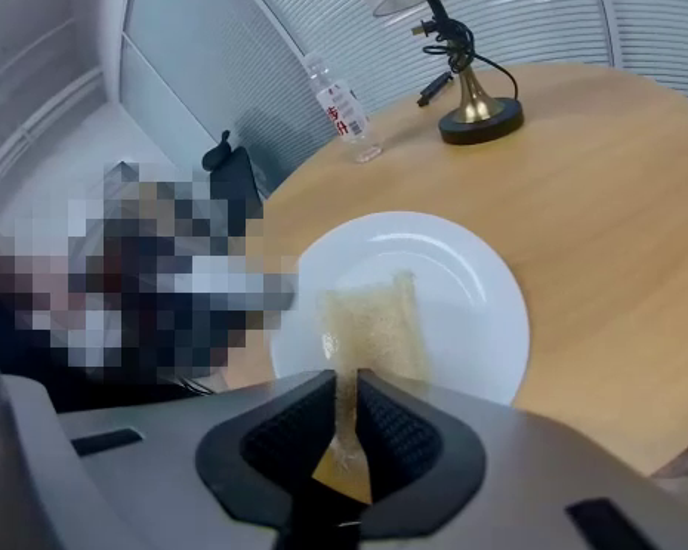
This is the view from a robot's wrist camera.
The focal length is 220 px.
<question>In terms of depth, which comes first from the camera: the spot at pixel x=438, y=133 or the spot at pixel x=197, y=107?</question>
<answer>That's the spot at pixel x=438, y=133.</answer>
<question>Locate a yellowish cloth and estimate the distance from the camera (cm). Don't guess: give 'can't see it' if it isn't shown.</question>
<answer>x=375, y=324, 12.0cm</answer>
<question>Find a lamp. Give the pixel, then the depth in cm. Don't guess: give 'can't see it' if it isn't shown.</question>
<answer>x=480, y=117, 23.9cm</answer>
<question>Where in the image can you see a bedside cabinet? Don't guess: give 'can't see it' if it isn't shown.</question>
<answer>can't see it</answer>
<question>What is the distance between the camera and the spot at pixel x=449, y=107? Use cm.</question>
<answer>Approximately 39.6cm.</answer>
